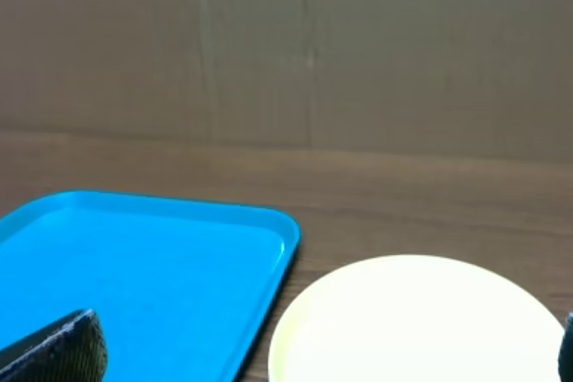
Prompt: Is the fingertip distance to the cyan-blue tray at (173,264) shorter than 26 cm?
Response: no

